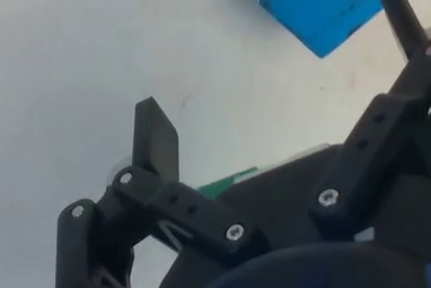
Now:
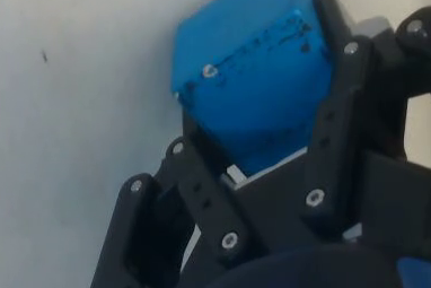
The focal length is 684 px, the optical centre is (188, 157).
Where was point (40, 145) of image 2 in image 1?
[127, 48]
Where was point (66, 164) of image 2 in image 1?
[146, 65]
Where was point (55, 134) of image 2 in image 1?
[141, 40]
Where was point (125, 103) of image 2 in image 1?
[201, 16]
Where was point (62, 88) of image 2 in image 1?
[152, 1]
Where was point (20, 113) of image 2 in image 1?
[115, 20]
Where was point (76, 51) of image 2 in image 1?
out of view
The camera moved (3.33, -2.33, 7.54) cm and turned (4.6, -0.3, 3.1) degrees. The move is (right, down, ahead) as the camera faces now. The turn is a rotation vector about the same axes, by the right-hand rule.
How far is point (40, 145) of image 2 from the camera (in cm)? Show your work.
Match in image 1: (127, 48)
Lens distortion: small
Corrected for the turn = (127, 48) rotated by (-4.6, 0.3, -3.1) degrees = (127, 107)
Disparity in x = 127 - 40 = 87 px
Pixels from centre = 127 - 188 = -61 px
Depth = (focal length · move right - pixels from centre · move ahead) / disparity = (684 · 3.33 - (-61) · 7.54) / 87 = (2277.72 - (-459.94)) / 87 = 2737.66 / 87 = 31.5 cm
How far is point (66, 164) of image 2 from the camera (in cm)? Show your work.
Match in image 1: (146, 65)
Lens distortion: small
Corrected for the turn = (146, 65) rotated by (-4.6, 0.3, -3.1) degrees = (146, 123)
Disparity in x = 146 - 66 = 80 px
Pixels from centre = 146 - 188 = -42 px
Depth = (focal length · move right - pixels from centre · move ahead) / disparity = (684 · 3.33 - (-42) · 7.54) / 80 = (2277.72 - (-316.68)) / 80 = 2594.4 / 80 = 32.4 cm
